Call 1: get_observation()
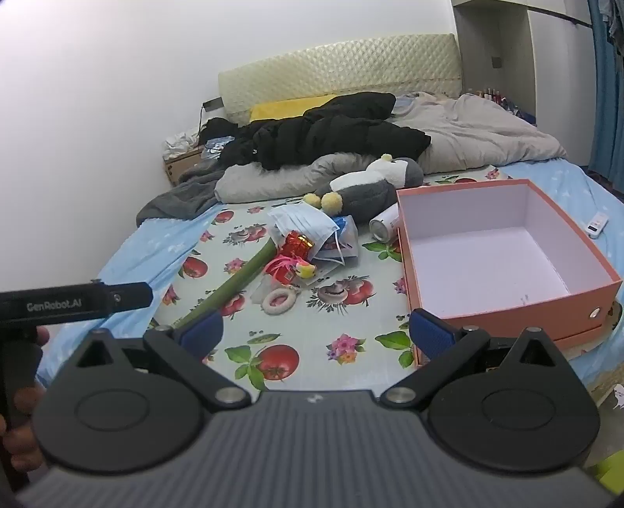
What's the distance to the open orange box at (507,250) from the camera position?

48.9 cm

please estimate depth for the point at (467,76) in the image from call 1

164.7 cm

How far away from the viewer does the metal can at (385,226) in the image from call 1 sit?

59.0 cm

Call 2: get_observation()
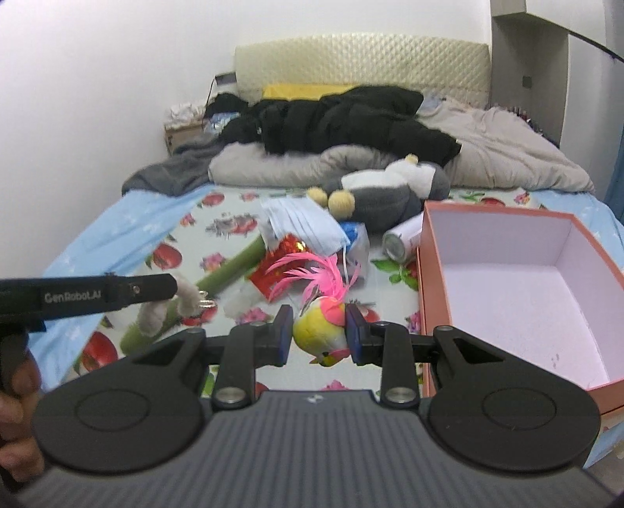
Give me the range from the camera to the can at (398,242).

47.9 cm

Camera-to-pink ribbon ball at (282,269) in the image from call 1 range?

56.9 cm

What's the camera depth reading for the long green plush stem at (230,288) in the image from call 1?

57.6 cm

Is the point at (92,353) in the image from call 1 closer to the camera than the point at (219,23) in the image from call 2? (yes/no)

yes

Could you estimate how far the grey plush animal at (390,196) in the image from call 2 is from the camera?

50.7 cm

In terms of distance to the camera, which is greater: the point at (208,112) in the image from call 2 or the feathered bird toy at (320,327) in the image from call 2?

the point at (208,112) in the image from call 2

